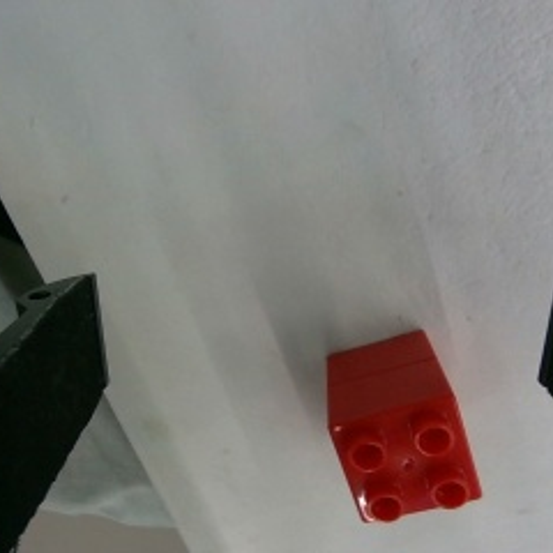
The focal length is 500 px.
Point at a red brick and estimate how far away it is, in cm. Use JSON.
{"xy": [404, 427], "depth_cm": 12.1}
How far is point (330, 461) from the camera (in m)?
0.171
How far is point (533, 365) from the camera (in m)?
0.157
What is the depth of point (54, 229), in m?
0.152
